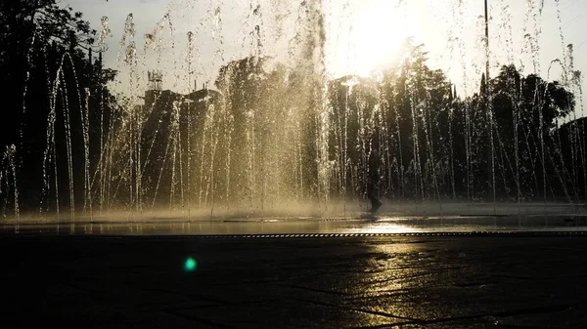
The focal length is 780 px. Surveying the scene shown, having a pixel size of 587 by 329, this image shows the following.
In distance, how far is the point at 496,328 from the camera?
4789 mm

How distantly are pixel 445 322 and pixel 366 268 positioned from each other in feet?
9.99

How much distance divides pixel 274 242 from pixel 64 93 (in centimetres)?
2675

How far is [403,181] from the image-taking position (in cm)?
4606

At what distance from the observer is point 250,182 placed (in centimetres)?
3694

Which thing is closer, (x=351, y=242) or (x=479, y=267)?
(x=479, y=267)

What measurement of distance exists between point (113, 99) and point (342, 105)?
20373mm

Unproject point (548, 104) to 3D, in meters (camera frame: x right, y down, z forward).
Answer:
(17.71, -4.15, 53.97)

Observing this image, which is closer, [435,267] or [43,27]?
[435,267]

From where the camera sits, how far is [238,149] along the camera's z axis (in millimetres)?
40688

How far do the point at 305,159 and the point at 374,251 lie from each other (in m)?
28.7

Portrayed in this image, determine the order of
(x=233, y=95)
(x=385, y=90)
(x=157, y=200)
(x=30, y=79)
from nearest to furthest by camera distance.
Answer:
(x=30, y=79), (x=157, y=200), (x=233, y=95), (x=385, y=90)

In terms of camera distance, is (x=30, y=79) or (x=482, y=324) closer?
(x=482, y=324)

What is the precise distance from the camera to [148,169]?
4397 centimetres

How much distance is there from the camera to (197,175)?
43.6m

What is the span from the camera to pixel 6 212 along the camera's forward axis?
33.3m

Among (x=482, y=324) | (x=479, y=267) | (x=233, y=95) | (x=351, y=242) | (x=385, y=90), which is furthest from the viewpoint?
(x=385, y=90)

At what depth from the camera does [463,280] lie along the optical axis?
23.0 ft

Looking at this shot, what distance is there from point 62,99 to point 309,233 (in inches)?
1007

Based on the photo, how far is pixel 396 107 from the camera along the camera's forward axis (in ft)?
189

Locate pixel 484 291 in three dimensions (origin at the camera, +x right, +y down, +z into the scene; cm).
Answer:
(156, 104, 635)

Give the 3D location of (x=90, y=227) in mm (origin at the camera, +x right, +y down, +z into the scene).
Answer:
(-4718, 1478, 18047)

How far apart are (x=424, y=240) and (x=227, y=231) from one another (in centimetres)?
437
